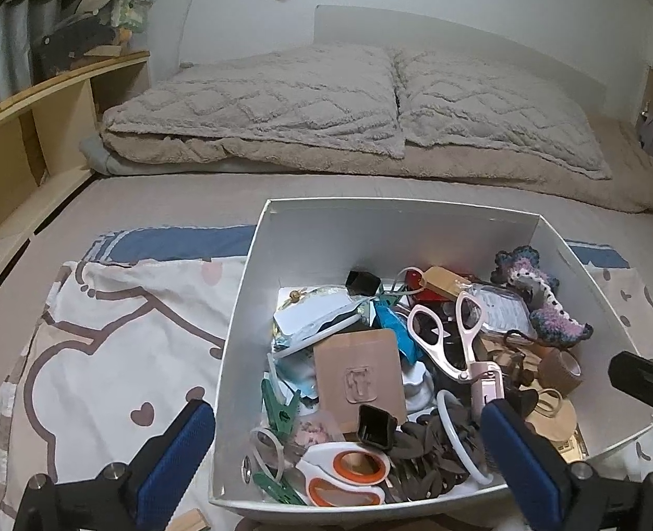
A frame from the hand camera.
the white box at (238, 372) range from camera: 185 millimeters
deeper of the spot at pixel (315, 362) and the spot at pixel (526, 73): The spot at pixel (526, 73)
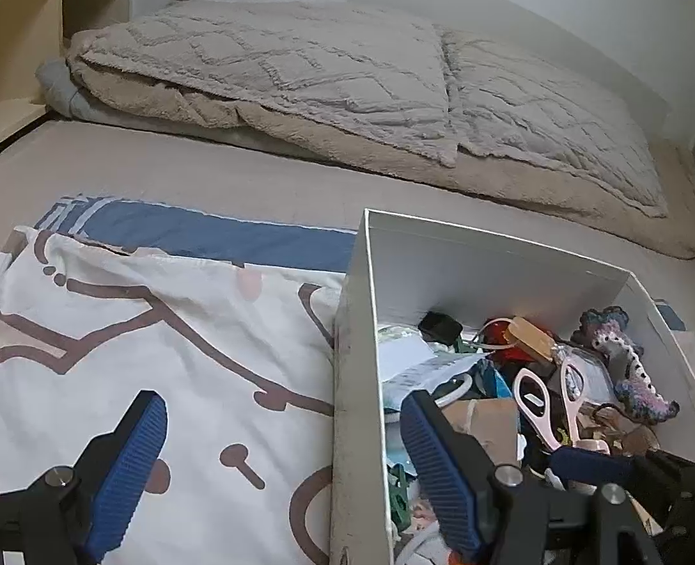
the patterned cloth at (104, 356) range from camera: 247 millimeters
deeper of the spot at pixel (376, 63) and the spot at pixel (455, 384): The spot at pixel (376, 63)
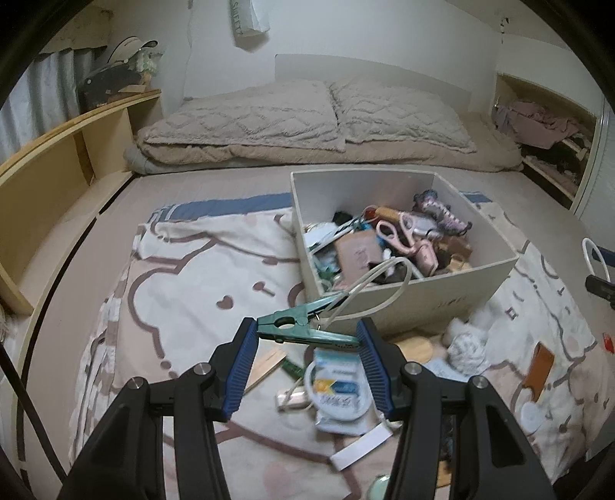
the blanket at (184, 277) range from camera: 342 millimeters
